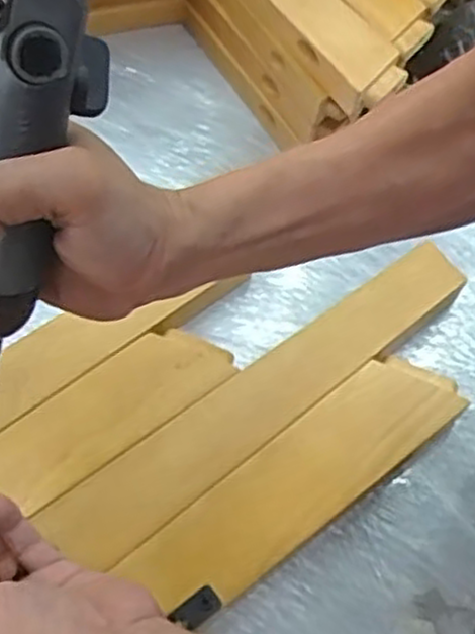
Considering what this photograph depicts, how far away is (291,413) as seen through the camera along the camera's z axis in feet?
1.698

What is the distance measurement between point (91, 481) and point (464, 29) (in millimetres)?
525

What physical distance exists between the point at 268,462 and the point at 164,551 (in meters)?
0.088

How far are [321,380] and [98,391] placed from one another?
15.1 cm

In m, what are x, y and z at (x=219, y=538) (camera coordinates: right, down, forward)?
(-0.012, 0.129, 0.463)

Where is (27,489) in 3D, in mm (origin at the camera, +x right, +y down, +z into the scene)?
(-127, 103, 458)

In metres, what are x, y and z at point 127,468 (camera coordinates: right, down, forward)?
(-0.070, 0.093, 0.478)

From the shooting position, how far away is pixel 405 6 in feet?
2.218

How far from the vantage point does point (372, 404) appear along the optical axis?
1.742 ft

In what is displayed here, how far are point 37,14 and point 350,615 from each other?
1.265 ft

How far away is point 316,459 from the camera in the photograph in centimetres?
50.4

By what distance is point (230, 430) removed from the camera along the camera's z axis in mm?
505

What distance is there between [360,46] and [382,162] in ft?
1.092

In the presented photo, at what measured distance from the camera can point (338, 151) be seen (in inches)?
13.16

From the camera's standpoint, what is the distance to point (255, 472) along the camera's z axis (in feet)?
1.612

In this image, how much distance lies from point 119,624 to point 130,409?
0.187m

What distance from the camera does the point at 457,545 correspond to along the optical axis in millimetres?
515

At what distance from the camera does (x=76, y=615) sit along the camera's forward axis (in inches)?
12.76
